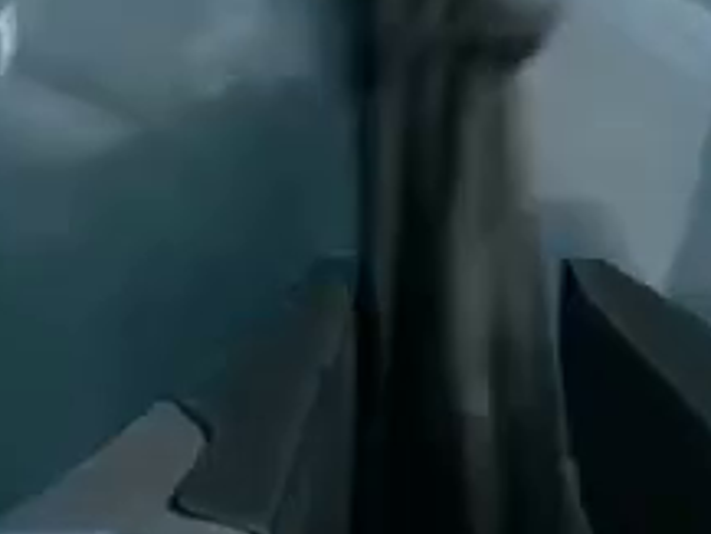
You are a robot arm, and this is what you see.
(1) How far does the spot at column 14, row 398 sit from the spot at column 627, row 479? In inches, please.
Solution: 3.1 in
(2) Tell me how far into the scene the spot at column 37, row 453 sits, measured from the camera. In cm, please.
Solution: 13.6 cm
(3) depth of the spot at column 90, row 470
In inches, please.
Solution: 2.6 in
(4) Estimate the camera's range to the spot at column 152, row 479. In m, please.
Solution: 0.065 m
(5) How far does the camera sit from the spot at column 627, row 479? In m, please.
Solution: 0.088 m
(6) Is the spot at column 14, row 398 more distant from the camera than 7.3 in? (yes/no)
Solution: No
